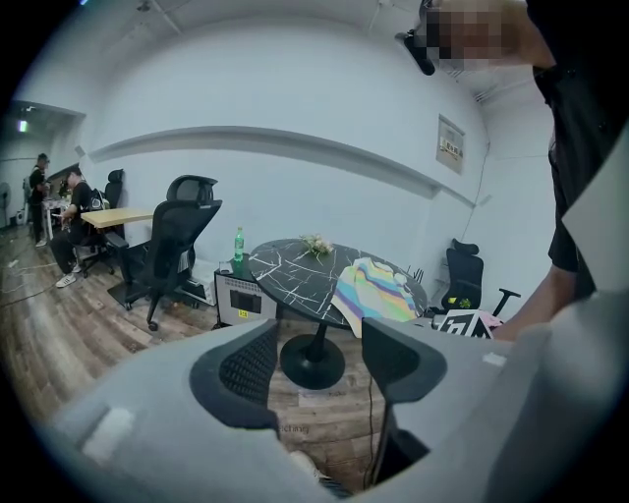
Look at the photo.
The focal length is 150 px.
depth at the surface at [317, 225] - 129 cm
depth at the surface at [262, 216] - 123 cm
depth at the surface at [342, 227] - 132 cm
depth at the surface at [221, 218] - 119 cm
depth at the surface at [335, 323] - 31 cm
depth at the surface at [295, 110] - 89 cm
